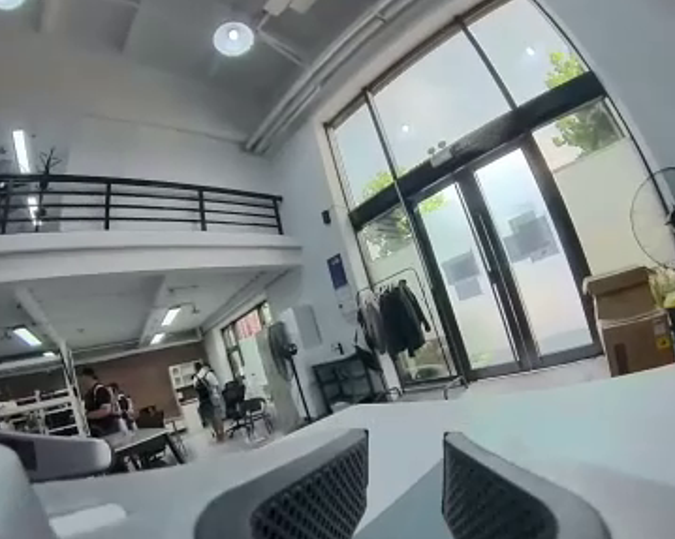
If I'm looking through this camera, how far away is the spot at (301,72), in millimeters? Somewhere near 4181 millimeters.
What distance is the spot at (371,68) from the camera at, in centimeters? Around 353.5 centimeters.
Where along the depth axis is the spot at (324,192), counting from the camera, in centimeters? Roughly 413.4 centimeters.
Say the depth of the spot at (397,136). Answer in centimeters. Around 353.0 centimeters.
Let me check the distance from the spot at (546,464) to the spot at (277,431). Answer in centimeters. Approximately 516.8 centimeters.
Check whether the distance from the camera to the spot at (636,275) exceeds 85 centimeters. yes
